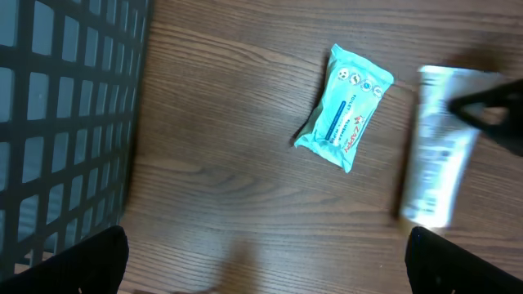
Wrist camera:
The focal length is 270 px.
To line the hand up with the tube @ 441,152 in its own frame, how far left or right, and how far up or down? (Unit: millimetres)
215 millimetres right / 71 millimetres down
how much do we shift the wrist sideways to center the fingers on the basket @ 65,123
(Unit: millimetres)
132 millimetres left
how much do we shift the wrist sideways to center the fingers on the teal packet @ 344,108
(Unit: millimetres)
94 millimetres right
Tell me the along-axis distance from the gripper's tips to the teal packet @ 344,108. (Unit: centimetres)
22.2 centimetres
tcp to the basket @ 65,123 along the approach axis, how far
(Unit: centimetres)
9.5 centimetres
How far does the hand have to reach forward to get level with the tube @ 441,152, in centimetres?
21.1 centimetres
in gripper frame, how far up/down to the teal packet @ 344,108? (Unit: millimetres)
21 millimetres down
